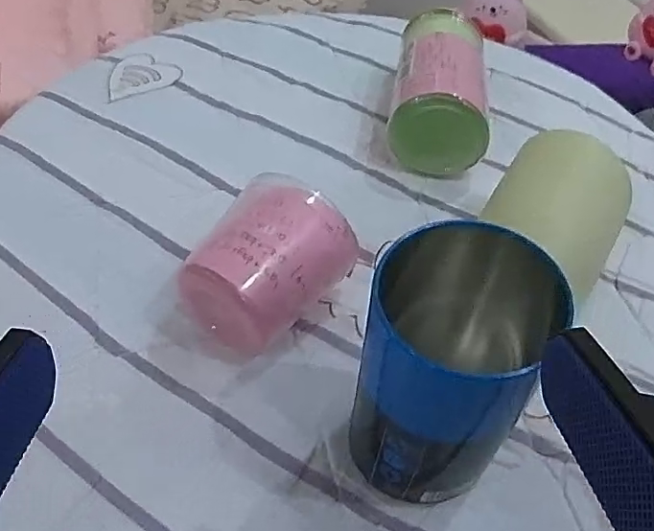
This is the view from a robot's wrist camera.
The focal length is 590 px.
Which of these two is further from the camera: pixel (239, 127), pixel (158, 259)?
pixel (239, 127)
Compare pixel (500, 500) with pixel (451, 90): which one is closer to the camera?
pixel (500, 500)
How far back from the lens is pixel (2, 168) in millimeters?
350
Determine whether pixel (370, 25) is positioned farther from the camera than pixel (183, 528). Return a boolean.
True
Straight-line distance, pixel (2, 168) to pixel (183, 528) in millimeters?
268
